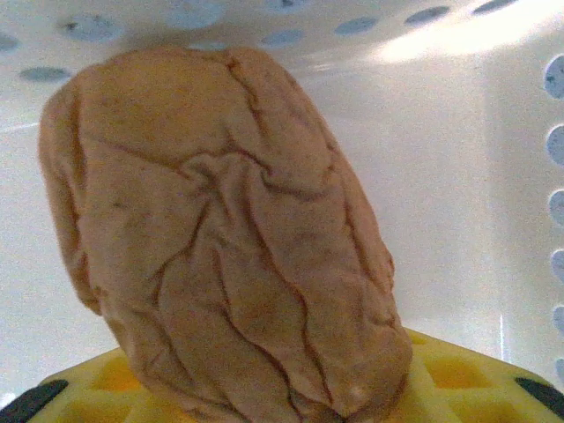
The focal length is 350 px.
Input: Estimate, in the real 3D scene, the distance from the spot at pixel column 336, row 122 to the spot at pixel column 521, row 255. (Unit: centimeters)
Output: Approx. 6.9 centimetres.
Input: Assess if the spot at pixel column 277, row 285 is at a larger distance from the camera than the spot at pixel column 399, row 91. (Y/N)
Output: N.
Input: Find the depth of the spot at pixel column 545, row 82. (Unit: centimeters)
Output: Approx. 9.2 centimetres.
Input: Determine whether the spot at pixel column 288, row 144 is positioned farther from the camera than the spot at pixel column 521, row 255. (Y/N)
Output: N.
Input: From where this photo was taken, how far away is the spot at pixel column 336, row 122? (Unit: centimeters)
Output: Approx. 8.9 centimetres.
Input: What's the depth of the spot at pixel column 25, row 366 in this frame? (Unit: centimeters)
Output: Approx. 9.2 centimetres.
